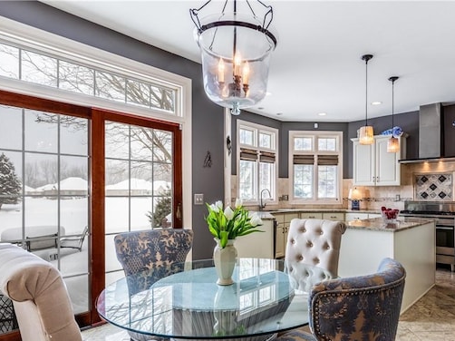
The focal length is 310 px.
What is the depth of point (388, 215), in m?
3.795
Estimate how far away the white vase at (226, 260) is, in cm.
181.4
